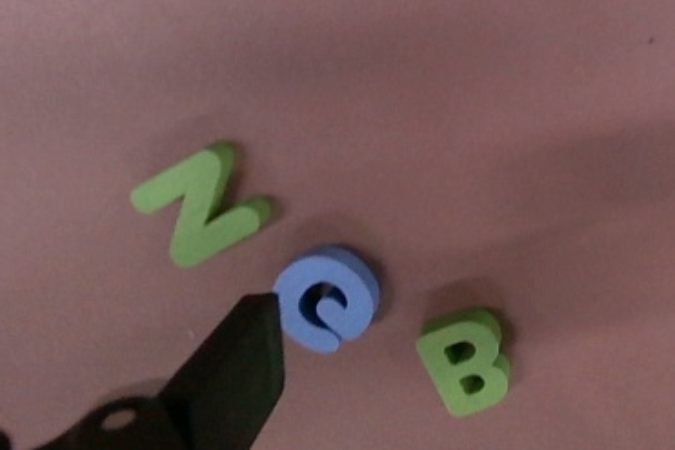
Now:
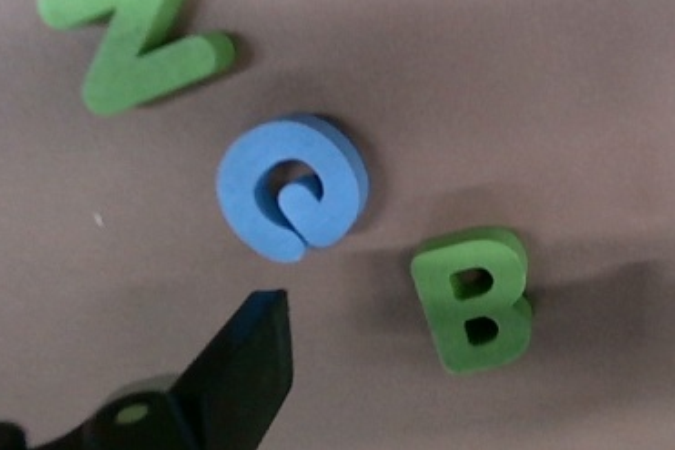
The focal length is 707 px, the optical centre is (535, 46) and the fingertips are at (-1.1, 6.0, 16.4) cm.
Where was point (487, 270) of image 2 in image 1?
[470, 342]
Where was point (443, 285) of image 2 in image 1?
[440, 355]
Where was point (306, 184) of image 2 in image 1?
[334, 298]
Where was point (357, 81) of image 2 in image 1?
[361, 218]
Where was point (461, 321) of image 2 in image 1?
[456, 379]
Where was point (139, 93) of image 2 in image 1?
[209, 249]
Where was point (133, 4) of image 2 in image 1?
[197, 189]
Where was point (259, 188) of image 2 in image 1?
[301, 304]
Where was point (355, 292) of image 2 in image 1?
[378, 365]
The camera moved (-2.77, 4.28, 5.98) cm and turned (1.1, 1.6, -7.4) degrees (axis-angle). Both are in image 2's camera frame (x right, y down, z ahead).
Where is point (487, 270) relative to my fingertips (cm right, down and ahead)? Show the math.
In image 1: (470, 342)
Lens distortion: small
Without the rotation = (470, 342) rotated by (-1.1, -1.6, 7.4) degrees = (411, 347)
Parallax in y = 347 − 270 = 77 px
Pixels from centre = 347 − 46 = 301 px
Depth = (focal length × move down − pixels from centre × move ahead) ÷ parallax = (707 × 4.28 − 301 × 5.98) ÷ 77 = (3025.96 − 1799.98) ÷ 77 = 1225.98 ÷ 77 = 15.9 cm
Right of the camera = (x − centre x) × depth ÷ focal length = (487 − 535) × 15.9 ÷ 707 = -1.1 cm
Down from the camera = (y − centre y) × depth ÷ focal length = (270 − 46) × 15.9 ÷ 707 = 5.0 cm
From the fingertips = (right, down, depth) − fingertips = (-1.1, 5.0, 15.9) − (-1.1, 6.0, 16.4) = (0.0, -1.0, -0.5) cm
Would closing now pinch that exact spot? yes
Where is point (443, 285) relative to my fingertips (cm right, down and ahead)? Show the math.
In image 1: (440, 355)
Lens distortion: small
Without the rotation = (440, 355) rotated by (-1.1, -1.6, 7.4) degrees = (378, 357)
Parallax in y = 357 − 285 = 72 px
Pixels from centre = 357 − 46 = 311 px
Depth = (focal length × move down − pixels from centre × move ahead) ÷ parallax = (707 × 4.28 − 311 × 5.98) ÷ 72 = (3025.96 − 1859.78) ÷ 72 = 1166.18 ÷ 72 = 16.2 cm
Right of the camera = (x − centre x) × depth ÷ focal length = (443 − 535) × 16.2 ÷ 707 = -2.1 cm
Down from the camera = (y − centre y) × depth ÷ focal length = (285 − 46) × 16.2 ÷ 707 = 5.5 cm
From the fingertips = (right, down, depth) − fingertips = (-2.1, 5.5, 16.2) − (-1.1, 6.0, 16.4) = (-1.0, -0.5, -0.2) cm
Would closing now pinch that exact spot? yes
